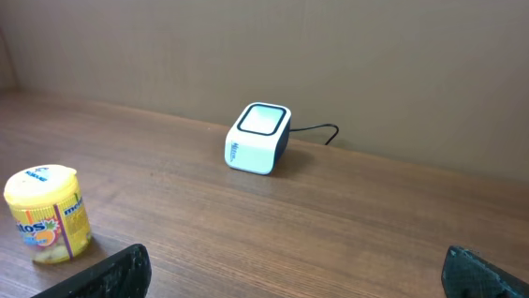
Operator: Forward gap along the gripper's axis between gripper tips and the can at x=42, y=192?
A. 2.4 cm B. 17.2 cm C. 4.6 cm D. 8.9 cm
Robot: B
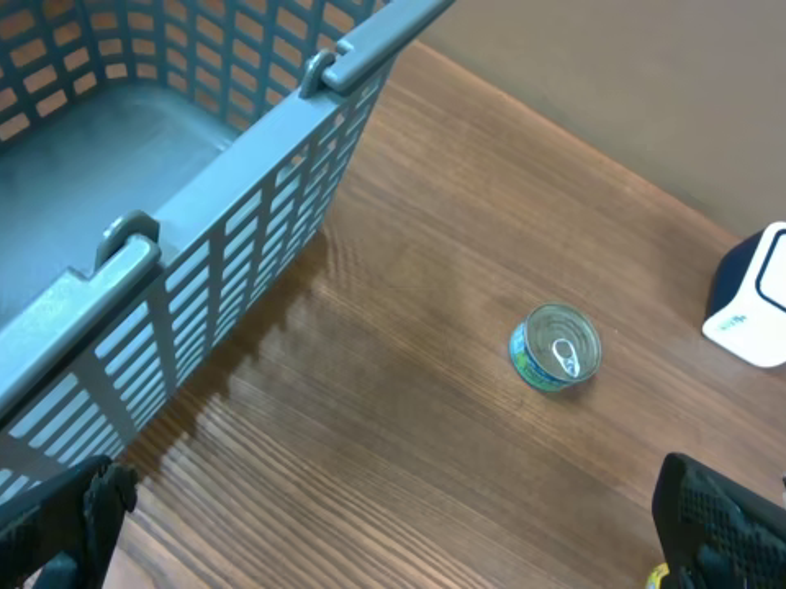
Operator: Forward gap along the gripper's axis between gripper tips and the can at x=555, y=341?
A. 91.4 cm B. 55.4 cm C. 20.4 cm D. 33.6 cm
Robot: D
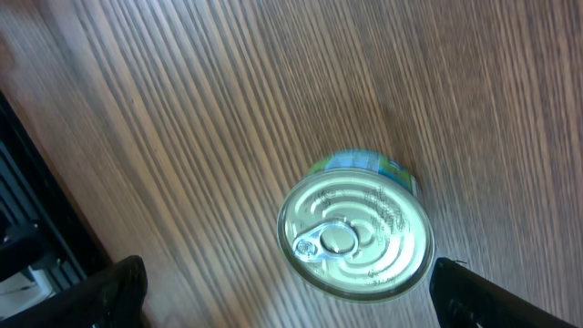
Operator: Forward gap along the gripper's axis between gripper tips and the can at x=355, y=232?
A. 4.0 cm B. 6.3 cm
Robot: A
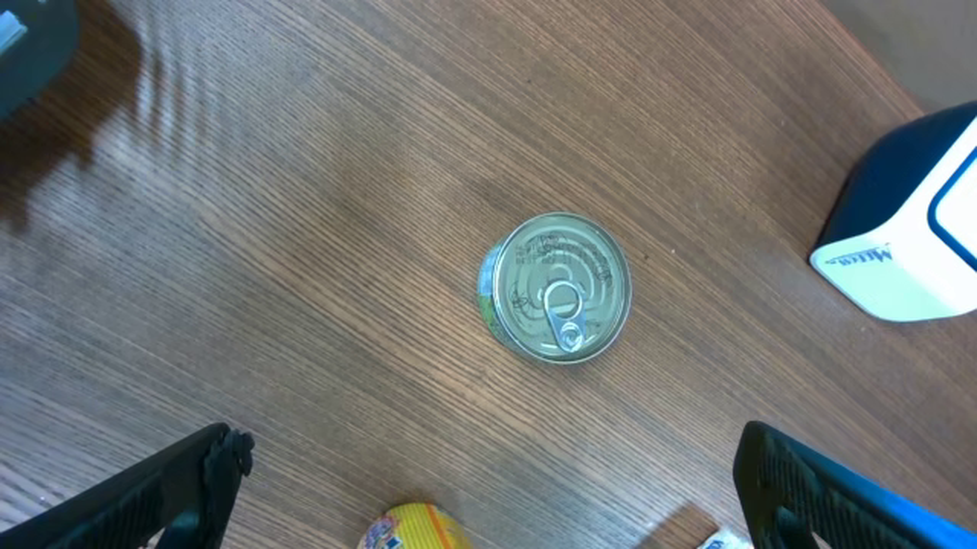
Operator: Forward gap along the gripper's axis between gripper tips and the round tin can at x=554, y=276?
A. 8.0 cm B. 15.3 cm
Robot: B
